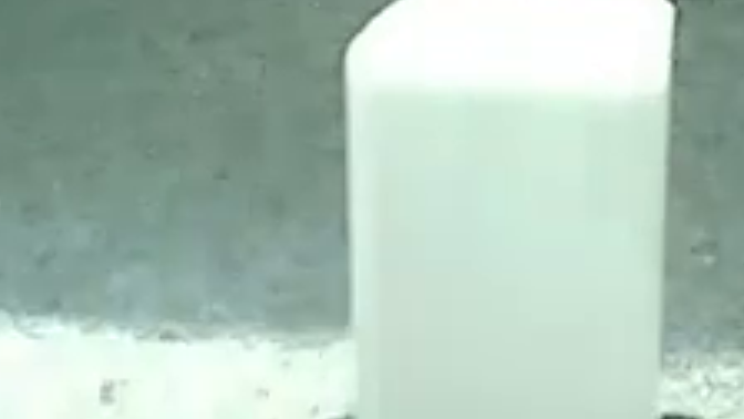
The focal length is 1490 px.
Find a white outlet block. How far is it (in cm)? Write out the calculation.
Pixel: (509, 334)
Edge pixels: (350, 314), (662, 314)
Apparent size = 662 - 350 = 312 px
Real size ≈ 2.2 cm
Distance = focal length × real size / apparent size = 1490 × 2.2 / 312 = 10.5 cm
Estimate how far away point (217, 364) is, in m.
0.358
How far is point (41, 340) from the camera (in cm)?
36.6
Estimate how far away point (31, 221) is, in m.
0.377
